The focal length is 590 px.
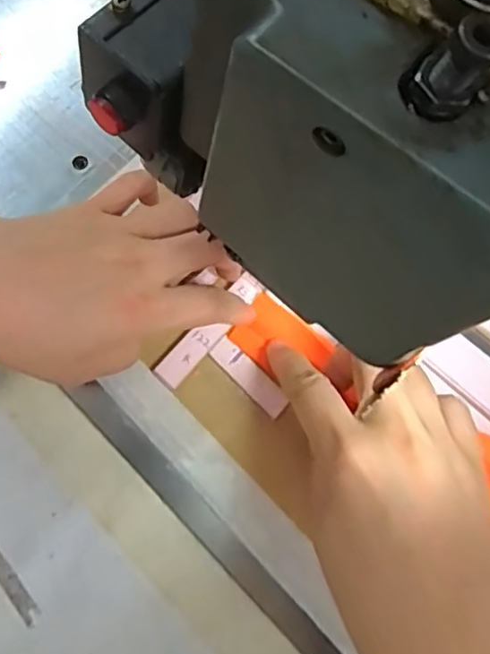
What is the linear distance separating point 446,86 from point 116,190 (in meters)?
0.200

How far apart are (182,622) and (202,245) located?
0.172 metres

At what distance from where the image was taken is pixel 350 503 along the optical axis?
268 millimetres

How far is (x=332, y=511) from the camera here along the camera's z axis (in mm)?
273

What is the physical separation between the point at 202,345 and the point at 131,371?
0.042 metres

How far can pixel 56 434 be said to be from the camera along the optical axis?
319 mm

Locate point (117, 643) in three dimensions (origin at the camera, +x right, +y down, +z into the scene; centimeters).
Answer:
(-6.2, 13.6, 30.7)

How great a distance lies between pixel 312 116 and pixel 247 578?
0.249 metres

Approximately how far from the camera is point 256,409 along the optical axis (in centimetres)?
34.0

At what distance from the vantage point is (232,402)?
0.337 metres

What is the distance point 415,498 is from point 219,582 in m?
0.108

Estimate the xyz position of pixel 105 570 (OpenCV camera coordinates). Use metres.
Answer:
(-0.070, 0.110, 0.312)

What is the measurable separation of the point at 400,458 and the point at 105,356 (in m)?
0.130

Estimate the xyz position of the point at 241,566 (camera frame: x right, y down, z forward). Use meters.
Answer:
(-0.007, 0.105, 0.320)

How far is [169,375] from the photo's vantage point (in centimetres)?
33.1

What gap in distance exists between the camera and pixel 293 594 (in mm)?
322

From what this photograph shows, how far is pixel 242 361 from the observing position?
0.342 metres

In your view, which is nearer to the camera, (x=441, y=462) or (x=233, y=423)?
(x=441, y=462)

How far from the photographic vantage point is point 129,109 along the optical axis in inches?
7.54
